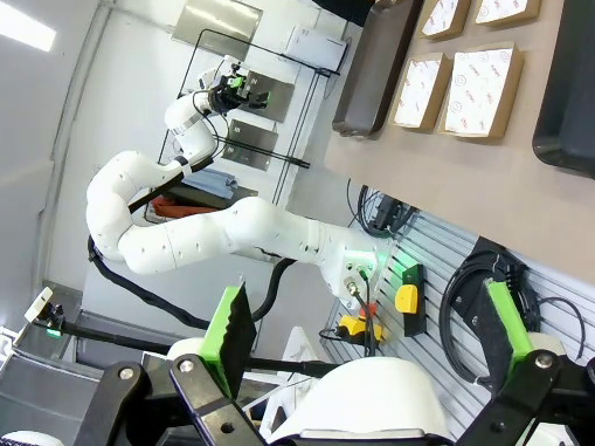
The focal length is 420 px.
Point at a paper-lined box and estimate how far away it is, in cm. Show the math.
Pixel: (426, 76)
Endpoints: (409, 128), (432, 54)
Apparent size = sqrt((432 - 409)**2 + (128 - 54)**2) = 77 px
Actual size ~ 14.7 cm
Depth = focal length * actual size / apparent size = 420 * 14.7 / 77 = 80.2 cm
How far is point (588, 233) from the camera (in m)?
0.393
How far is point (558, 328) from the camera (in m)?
0.541
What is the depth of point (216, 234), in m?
0.907
